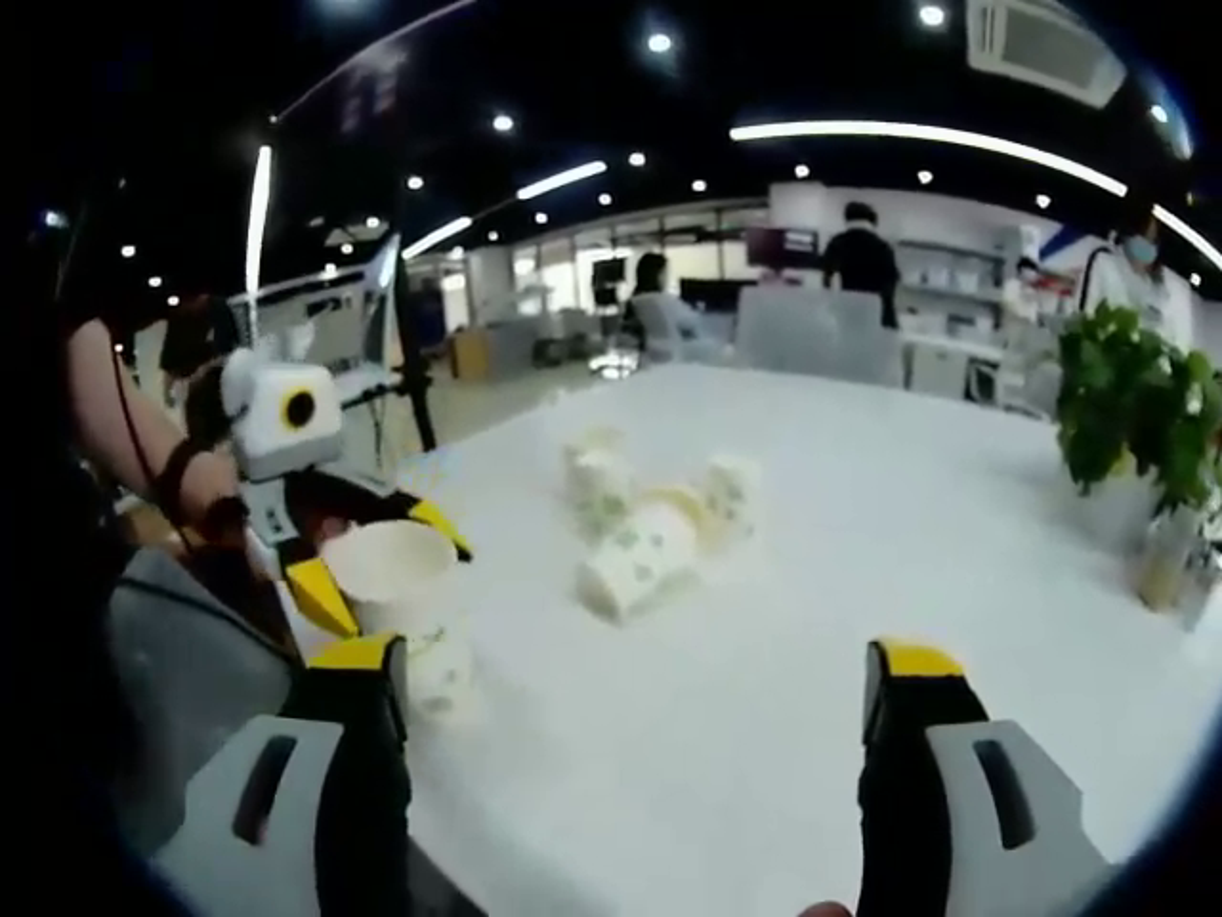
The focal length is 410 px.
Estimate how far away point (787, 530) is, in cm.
38.8
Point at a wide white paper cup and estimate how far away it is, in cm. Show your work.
Location: (655, 545)
Edge pixels: (618, 528), (673, 580)
Span in the image = sqrt((673 - 618)^2 + (580 - 528)^2) = 76 px
Real span ≈ 5.9 cm
Distance = focal length * real span / span in the image = 410 * 5.9 / 76 = 31.8 cm
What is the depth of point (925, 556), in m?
0.314
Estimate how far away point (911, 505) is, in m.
0.401
